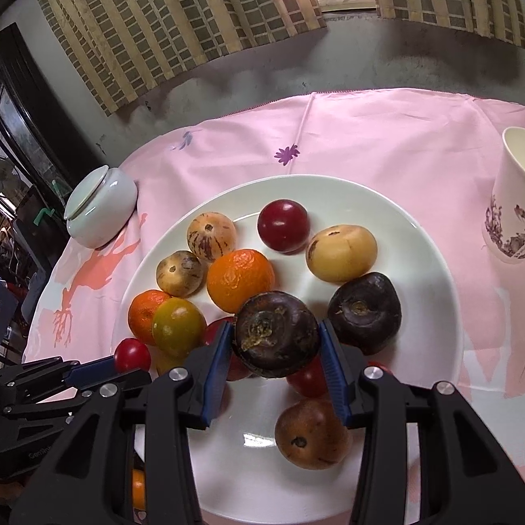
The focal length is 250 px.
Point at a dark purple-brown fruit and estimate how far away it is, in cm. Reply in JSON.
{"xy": [276, 330], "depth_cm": 10.8}
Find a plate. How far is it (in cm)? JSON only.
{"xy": [236, 471], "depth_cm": 12.0}
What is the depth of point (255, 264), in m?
0.157
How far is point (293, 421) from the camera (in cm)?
10.7
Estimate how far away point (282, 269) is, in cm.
19.4
